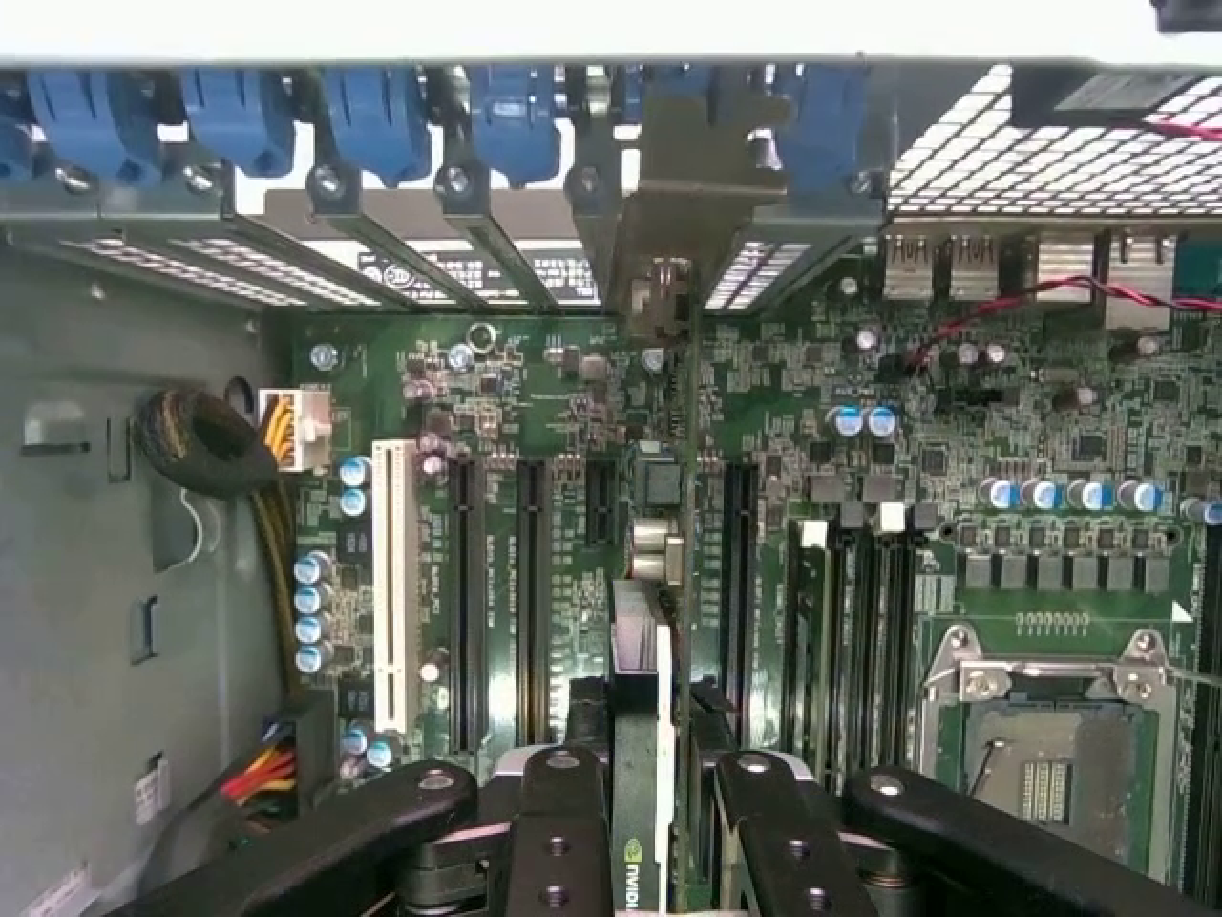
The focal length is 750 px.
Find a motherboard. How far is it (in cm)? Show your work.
Position in the image: (940, 572)
Endpoints: (330, 466), (1207, 578)
Span in the image = √((1207 − 330)² + (578 − 466)²) = 884 px
Physical span ≈ 26.5 cm
Distance = focal length × physical span / span in the image = 750 × 26.5 / 884 = 22.5 cm
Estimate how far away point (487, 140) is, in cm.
10.3
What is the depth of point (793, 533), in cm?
22.4
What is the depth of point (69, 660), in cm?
15.0
